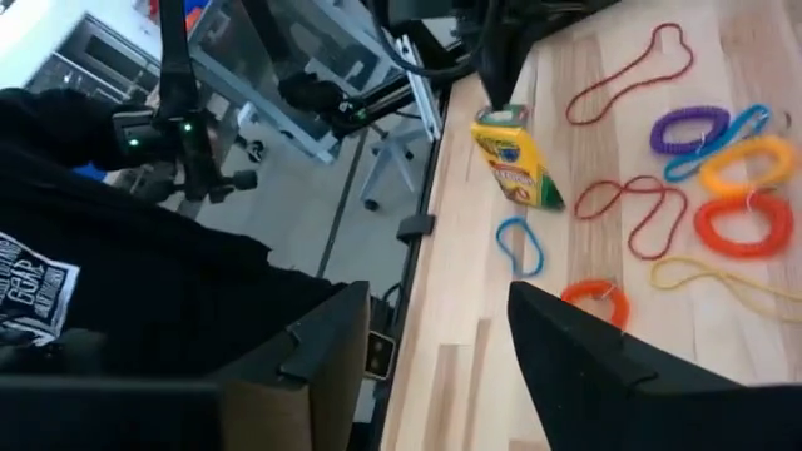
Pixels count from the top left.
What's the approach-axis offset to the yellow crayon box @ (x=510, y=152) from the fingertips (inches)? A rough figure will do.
11 in

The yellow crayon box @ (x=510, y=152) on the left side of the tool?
no

